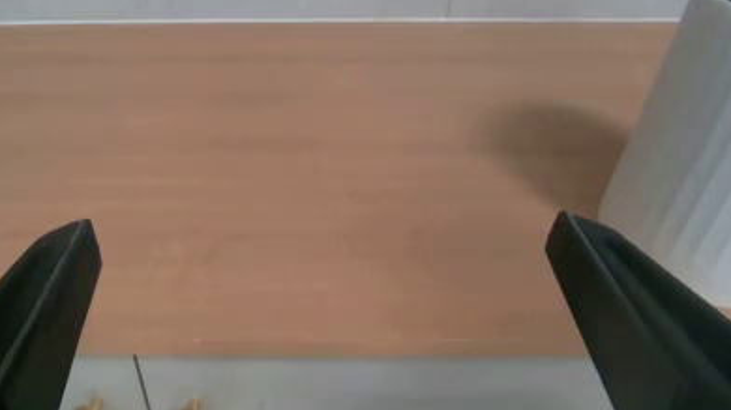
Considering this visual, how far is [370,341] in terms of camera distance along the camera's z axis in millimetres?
409

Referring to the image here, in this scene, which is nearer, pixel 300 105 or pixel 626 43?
pixel 300 105

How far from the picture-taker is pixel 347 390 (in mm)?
438

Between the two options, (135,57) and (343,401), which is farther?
(135,57)

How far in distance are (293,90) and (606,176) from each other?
13.27 inches

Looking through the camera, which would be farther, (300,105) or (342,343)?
(300,105)

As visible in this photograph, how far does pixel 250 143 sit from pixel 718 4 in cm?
38.4

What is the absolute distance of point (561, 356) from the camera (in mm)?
429

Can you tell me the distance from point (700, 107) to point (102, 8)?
735 mm

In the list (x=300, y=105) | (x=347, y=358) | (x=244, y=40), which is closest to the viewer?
(x=347, y=358)

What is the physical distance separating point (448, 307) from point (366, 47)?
47.1cm

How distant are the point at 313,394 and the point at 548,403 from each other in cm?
18.6

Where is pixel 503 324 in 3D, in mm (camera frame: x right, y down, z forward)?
(95, 84, 434)

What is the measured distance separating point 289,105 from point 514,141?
0.778 feet

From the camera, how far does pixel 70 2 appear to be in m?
0.81

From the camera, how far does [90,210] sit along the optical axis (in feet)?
1.61

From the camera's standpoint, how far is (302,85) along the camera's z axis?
71.6 centimetres

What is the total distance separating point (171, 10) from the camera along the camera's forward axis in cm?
84.2

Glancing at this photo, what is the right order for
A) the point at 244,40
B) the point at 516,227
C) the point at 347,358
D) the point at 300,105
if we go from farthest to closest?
the point at 244,40 → the point at 300,105 → the point at 516,227 → the point at 347,358

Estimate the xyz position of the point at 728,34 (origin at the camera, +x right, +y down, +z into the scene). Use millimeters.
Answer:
(211, -99, 396)

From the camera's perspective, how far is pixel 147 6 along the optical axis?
833 mm

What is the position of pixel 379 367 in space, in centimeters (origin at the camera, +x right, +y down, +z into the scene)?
(0.9, 11.2, 41.5)

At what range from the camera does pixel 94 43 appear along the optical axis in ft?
2.54
